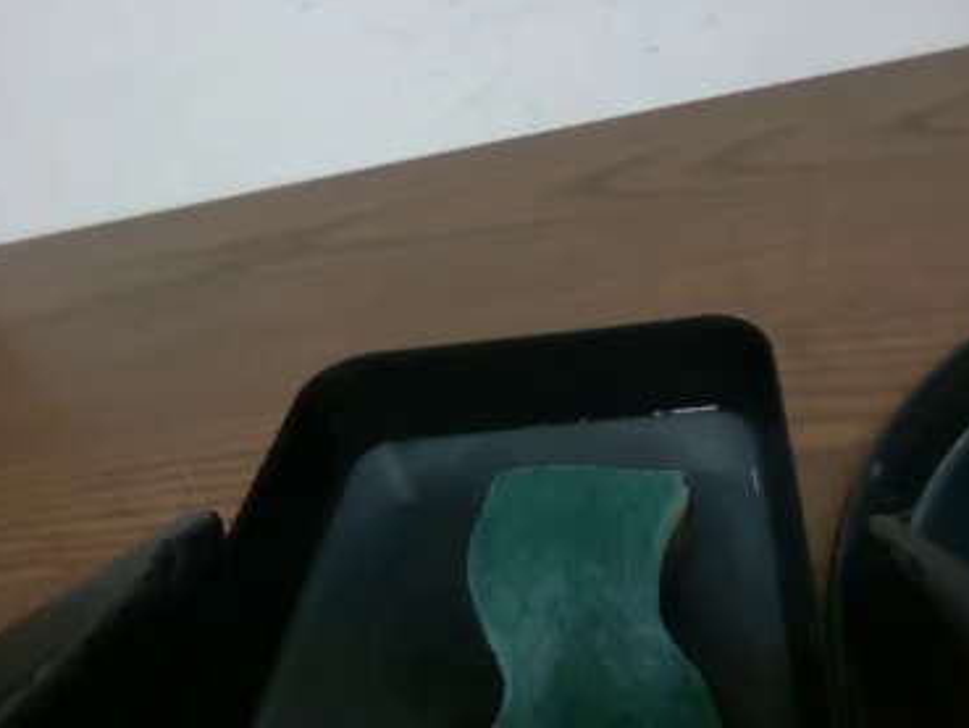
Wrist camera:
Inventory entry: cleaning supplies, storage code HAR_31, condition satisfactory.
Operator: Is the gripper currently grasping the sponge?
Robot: No, it is not.
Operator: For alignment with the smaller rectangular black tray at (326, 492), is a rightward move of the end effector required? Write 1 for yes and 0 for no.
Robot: 0
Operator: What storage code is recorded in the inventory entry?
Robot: HAR_31
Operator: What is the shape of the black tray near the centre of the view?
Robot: Rectangular with rounded corners
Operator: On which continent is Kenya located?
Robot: Kenya is located in Africa.
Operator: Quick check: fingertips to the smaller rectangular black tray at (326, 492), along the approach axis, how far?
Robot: 0.196 m
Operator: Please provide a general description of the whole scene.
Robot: A black tray containing a green, sponge-like item with curved sides rests on a brown wood-grain surface. Part of a dark, rounded object is visible at the right edge, and a pale surface lies beyond the wood. Dark gripper fingers appear at the left and right edges of the view.
